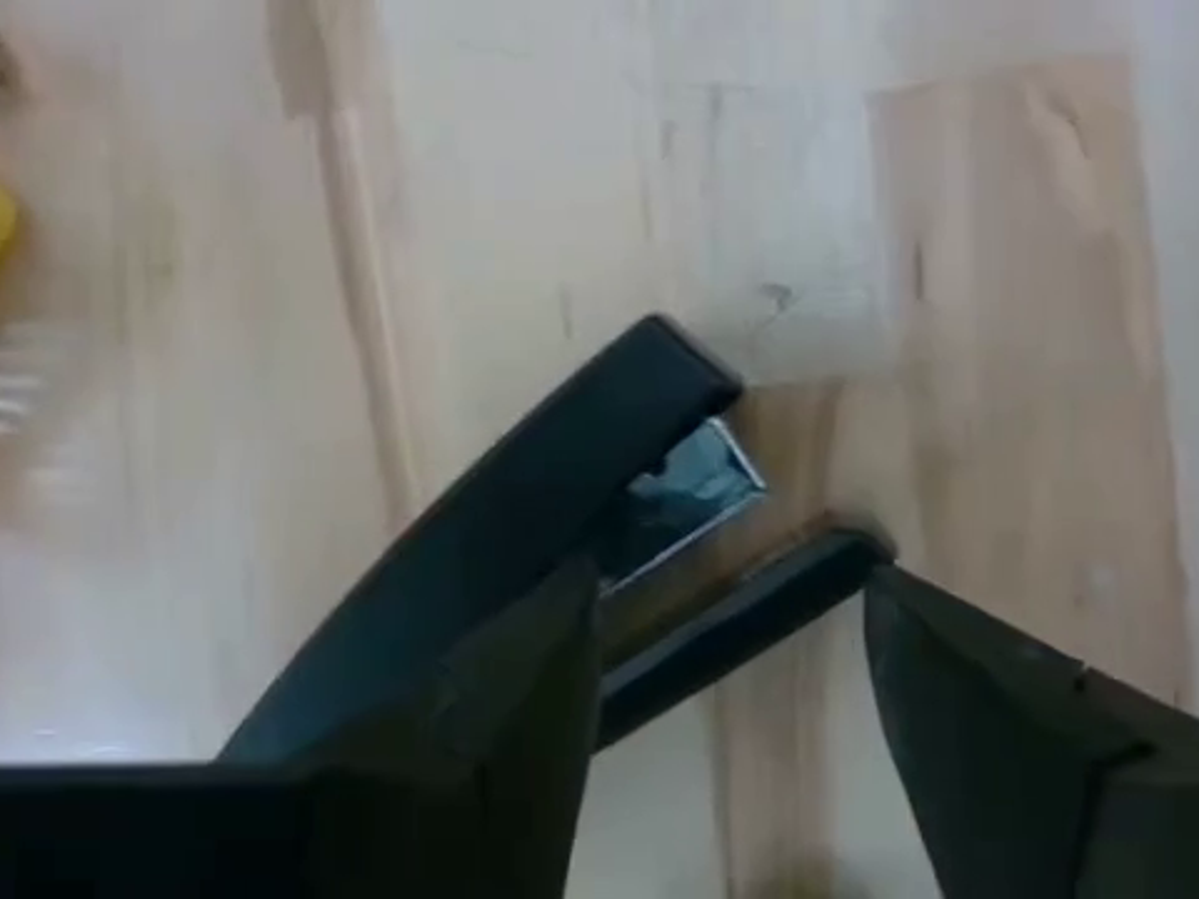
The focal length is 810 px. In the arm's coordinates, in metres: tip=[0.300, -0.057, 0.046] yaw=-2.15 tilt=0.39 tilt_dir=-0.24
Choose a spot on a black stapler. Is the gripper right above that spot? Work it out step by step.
Black stapler: at (660, 470)
Spot straight below the gripper: (747, 567)
Gap right in the image ≈ -0.015 m
Gap up in the image ≈ 0.017 m
Image right, in the arm's axes = (cos(yaw), sin(yaw)) = (cos(-2.15), sin(-2.15)) = (-0.547, -0.837)
Image up, in the arm's axes = (-sin(yaw), cos(yaw)) = (0.837, -0.547)
Move = gap right × image right + gap up × image up = -0.015 × (-0.547, -0.837) + 0.017 × (0.837, -0.547) = (0.022, 0.003) m
Goal = tip + move = (0.300, -0.057) + (0.022, 0.003) = (0.322, -0.054) m
Distance to move = √(0.022² + 0.003²) = 0.022 m
Lined up (within 0.02 m)? 0.022 ≥ 0.02, so no
